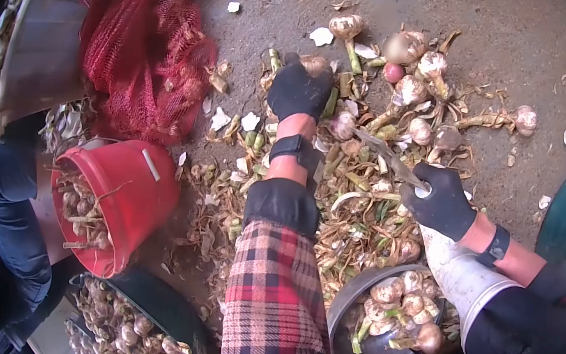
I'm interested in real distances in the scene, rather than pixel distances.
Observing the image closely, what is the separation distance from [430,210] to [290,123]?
0.209 m

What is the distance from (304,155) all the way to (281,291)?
6.34 inches

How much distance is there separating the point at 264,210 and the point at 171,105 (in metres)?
0.323

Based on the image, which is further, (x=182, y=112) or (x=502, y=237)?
(x=182, y=112)

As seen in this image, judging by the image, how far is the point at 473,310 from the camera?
7.26 inches

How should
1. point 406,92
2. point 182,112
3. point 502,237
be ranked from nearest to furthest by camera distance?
point 502,237, point 406,92, point 182,112

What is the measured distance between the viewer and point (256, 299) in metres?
0.202

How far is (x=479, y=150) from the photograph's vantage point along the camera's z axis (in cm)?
37.3

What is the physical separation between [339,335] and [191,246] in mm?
403

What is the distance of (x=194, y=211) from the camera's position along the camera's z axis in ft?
1.841

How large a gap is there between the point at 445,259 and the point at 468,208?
0.394ft

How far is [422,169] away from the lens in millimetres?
282

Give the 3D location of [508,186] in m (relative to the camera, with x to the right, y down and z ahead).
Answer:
(0.460, 0.014, 0.368)

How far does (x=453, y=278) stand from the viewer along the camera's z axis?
0.871 ft

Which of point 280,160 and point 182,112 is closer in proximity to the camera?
point 280,160

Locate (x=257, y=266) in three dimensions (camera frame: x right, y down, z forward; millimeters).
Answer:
(-25, 80, 220)

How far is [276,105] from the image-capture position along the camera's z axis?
13.86 inches

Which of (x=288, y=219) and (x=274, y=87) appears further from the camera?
(x=274, y=87)

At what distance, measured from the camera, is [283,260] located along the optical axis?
23.2 cm

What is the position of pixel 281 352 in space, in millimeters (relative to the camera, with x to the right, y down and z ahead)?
(-9, 139, 167)

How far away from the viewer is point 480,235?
0.233 m

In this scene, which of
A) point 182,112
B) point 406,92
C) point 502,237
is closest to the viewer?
point 502,237

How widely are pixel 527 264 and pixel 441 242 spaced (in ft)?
0.562
